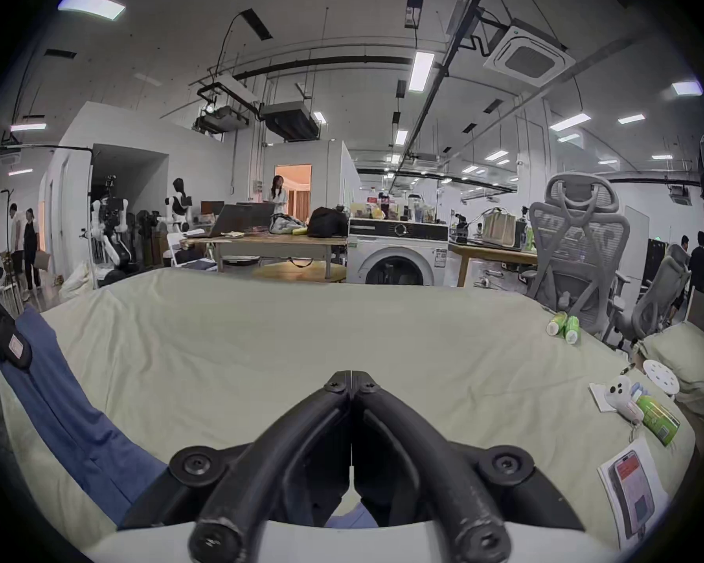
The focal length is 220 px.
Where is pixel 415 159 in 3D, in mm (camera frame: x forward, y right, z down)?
(7042, 2282, -4354)

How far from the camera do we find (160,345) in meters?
0.362

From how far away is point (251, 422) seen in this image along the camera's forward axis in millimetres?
251

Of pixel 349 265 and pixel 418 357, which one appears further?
pixel 349 265

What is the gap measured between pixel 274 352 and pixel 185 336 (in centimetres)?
23.2

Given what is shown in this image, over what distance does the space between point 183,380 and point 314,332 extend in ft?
1.017

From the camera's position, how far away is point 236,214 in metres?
1.180

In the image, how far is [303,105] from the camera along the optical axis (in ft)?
13.281

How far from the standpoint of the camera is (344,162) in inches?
233.49

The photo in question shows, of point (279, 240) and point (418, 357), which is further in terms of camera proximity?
point (279, 240)

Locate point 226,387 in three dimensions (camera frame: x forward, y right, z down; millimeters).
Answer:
(305, -206, 176)

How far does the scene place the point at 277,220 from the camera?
4.385 ft

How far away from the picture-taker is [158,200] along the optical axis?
3.395 m

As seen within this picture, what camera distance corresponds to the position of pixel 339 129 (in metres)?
6.612

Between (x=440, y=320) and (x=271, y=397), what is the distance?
1.626ft

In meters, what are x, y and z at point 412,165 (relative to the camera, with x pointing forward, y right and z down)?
(7.136, 2.185, -4.162)

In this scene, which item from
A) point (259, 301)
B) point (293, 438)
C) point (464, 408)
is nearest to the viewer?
point (293, 438)

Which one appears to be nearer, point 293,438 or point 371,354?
point 293,438

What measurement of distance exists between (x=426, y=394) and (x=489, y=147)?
8.653 meters

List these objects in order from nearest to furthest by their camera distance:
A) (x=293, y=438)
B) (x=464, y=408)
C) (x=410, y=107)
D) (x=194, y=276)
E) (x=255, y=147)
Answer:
(x=293, y=438) → (x=464, y=408) → (x=194, y=276) → (x=255, y=147) → (x=410, y=107)

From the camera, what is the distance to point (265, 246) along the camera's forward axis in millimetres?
1133

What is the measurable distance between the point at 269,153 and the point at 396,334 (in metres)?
6.739

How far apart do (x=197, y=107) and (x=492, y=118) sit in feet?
29.836
